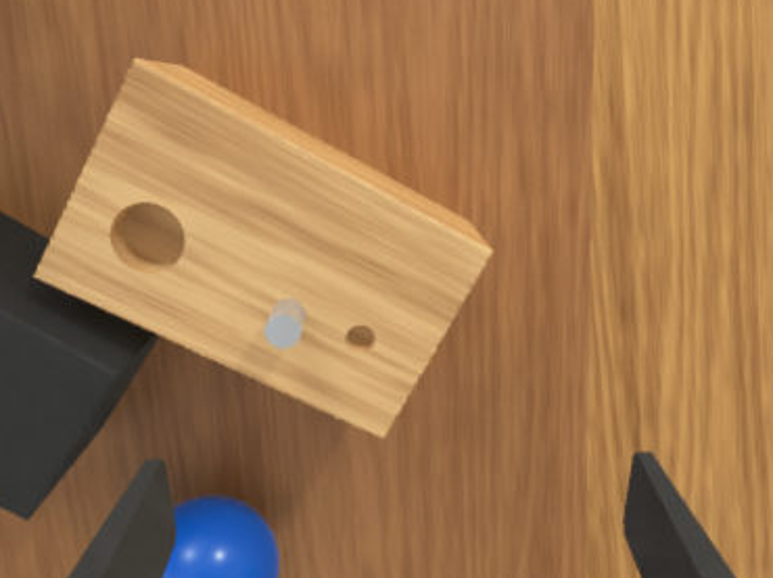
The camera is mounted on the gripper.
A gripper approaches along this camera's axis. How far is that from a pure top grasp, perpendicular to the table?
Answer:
About 16 deg
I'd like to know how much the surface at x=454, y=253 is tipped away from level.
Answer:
About 0 deg
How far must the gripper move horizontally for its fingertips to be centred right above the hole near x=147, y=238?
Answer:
About 0.06 m
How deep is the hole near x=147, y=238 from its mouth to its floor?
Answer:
About 0.01 m
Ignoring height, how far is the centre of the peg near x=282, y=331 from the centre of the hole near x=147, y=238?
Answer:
About 0.03 m
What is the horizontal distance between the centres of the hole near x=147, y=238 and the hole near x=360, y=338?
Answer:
About 0.05 m
